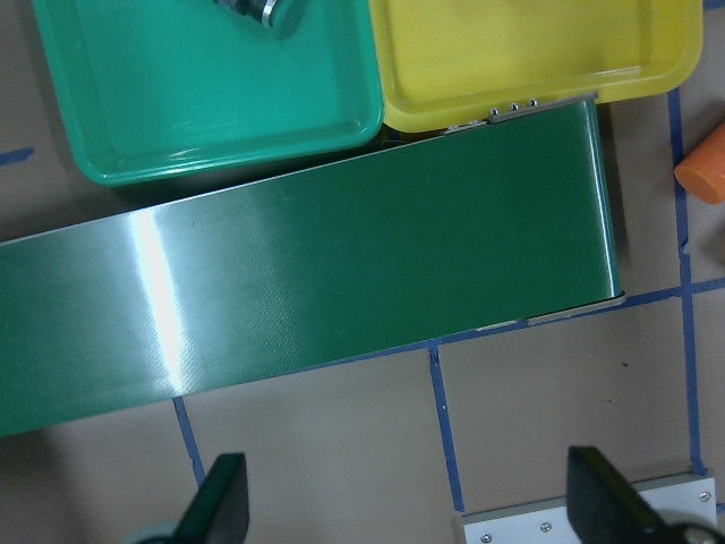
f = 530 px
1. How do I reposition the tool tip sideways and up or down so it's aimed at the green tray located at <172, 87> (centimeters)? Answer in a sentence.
The offset is 17.0 cm left and 17.8 cm up.
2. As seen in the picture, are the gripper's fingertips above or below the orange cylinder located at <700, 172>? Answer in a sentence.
In the picture, the gripper's fingertips are below the orange cylinder located at <700, 172>.
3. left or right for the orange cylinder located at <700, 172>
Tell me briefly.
Easy: right.
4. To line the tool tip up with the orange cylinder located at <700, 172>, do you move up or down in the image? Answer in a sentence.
Nudge it up.
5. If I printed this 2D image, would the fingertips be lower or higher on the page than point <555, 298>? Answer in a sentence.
The fingertips are lower in the 2D image.
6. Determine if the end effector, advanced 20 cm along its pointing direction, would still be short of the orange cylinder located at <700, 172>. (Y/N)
Y
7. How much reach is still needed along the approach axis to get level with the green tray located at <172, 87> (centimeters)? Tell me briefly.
Approx. 29.3 cm.
